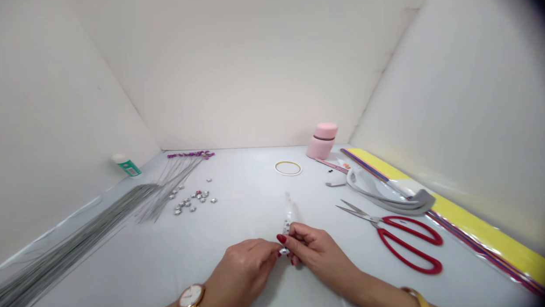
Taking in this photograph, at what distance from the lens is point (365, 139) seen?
595 millimetres

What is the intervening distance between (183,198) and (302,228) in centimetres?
28.3

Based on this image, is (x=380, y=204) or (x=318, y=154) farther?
(x=318, y=154)

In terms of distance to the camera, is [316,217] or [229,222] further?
[316,217]

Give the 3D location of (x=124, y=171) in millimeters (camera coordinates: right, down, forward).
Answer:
(-406, 66, 330)

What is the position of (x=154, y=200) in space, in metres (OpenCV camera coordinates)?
(-0.286, 0.152, 0.301)

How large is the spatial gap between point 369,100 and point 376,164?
0.680m

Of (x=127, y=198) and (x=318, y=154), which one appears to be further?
(x=318, y=154)

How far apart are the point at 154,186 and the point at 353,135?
2.574 ft

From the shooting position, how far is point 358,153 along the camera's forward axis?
1098 millimetres

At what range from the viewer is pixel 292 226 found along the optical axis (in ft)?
0.744

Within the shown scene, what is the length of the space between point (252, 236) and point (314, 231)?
0.125 metres

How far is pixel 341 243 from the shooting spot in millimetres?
276

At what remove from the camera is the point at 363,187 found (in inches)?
16.04

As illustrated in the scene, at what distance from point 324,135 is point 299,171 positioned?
174 mm

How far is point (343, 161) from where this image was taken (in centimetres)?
52.2

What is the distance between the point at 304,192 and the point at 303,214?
0.231ft

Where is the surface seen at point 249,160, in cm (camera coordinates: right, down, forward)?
(-8.4, 3.5, 48.8)

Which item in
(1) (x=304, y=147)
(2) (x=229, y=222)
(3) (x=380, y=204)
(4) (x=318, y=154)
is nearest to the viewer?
(2) (x=229, y=222)

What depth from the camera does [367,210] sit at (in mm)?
344

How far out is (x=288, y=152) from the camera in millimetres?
556

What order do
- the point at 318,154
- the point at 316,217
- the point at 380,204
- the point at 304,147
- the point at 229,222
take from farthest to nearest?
1. the point at 304,147
2. the point at 318,154
3. the point at 380,204
4. the point at 316,217
5. the point at 229,222

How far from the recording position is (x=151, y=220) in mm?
264
